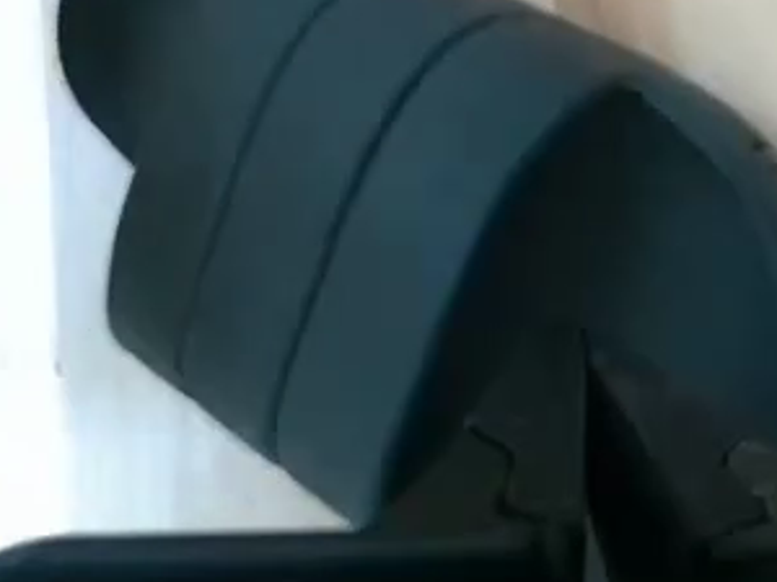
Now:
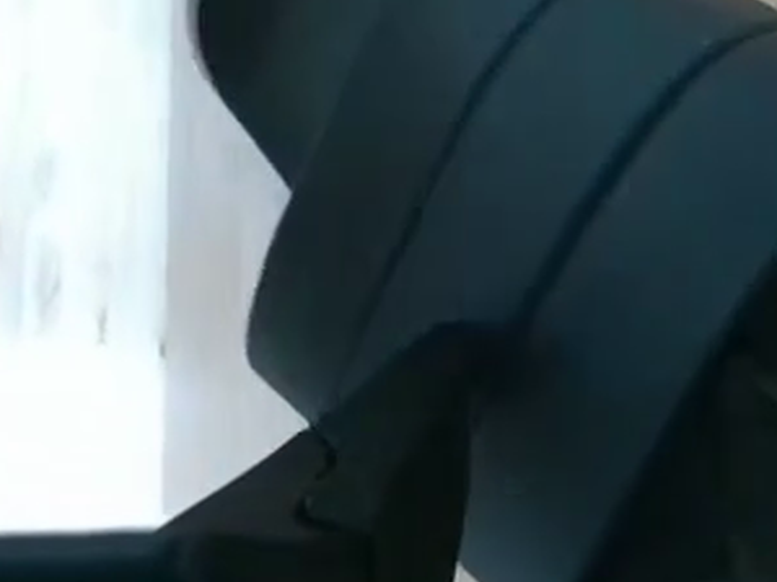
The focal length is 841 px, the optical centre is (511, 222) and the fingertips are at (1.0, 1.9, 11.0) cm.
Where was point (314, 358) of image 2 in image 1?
[159, 322]
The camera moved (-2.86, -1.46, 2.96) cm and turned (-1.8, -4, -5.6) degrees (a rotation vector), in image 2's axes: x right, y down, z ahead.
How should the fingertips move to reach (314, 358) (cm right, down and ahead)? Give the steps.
In image 1: (159, 322)
Lens distortion: small
Without the rotation = (159, 322) rotated by (1.8, 4, 5.6) degrees = (220, 262)
Shift in y = 262 - 358 = -96 px
Pixels from centre = 262 - 222 = 40 px
Depth = (focal length * move down - pixels from centre * move ahead) / shift = (841 * (-1.46) - 40 * 2.96) / (-96) = (-1227.86 - 118.4) / (-96) = -1346.26 / (-96) = 14.0 cm
Right of the camera = (x - centre x) * depth / focal length = (314 - 511) * 14.0 / 841 = -3.3 cm
Down from the camera = (y - centre y) * depth / focal length = (358 - 222) * 14.0 / 841 = 2.3 cm
From the fingertips = (right, down, depth) - fingertips = (-3.3, 2.3, 14.0) - (1.0, 1.9, 11.0) = (-4.3, 0.4, 3.0) cm
Between the fingers? no
